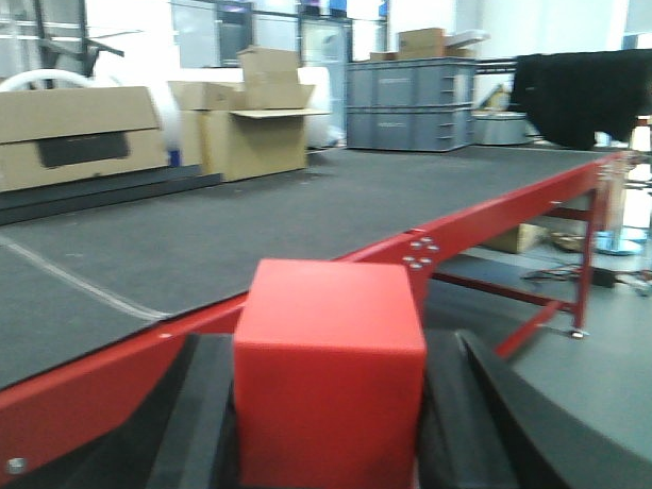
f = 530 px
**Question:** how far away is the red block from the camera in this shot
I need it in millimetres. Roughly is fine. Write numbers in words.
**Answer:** Ninety-five millimetres

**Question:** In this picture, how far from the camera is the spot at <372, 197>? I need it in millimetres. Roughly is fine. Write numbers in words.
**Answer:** One thousand four hundred eighty-eight millimetres

